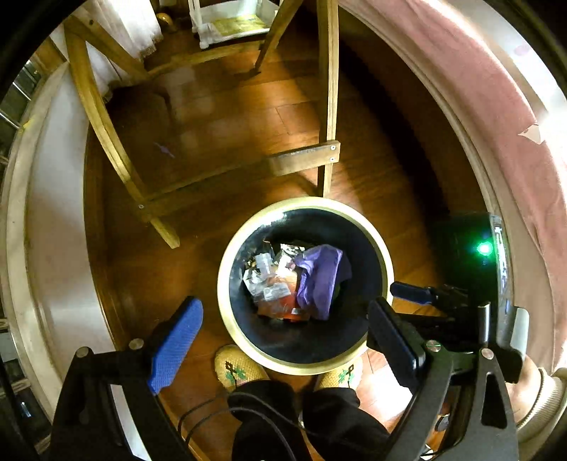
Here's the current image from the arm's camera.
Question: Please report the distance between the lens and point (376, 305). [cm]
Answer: 10.1cm

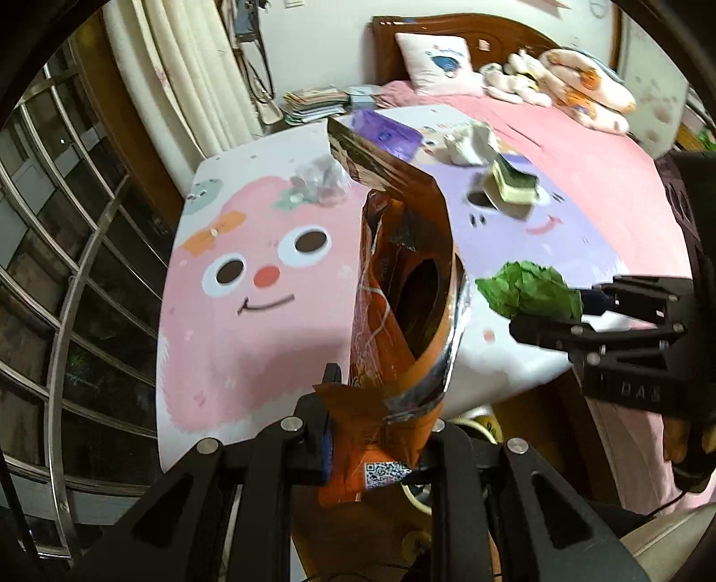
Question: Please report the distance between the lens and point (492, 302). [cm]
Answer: 15.6cm

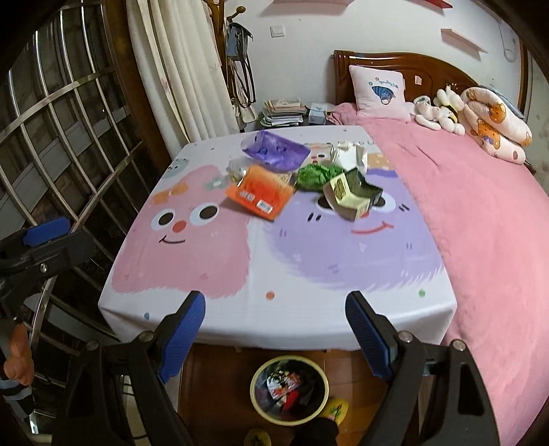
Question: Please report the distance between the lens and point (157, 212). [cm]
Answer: 45.4cm

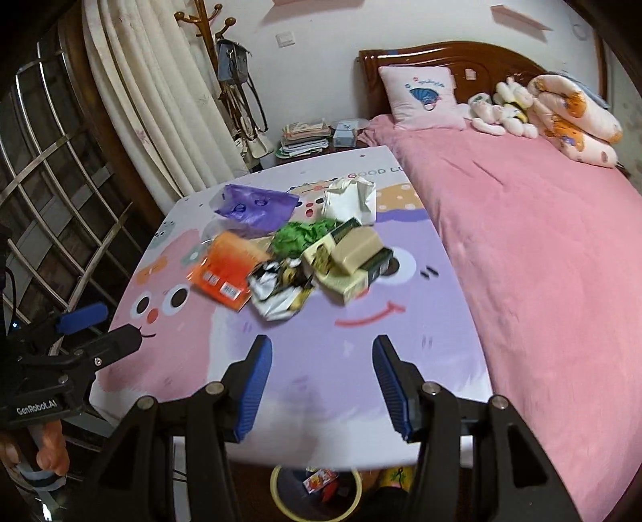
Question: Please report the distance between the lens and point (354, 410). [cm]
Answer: 21.6cm

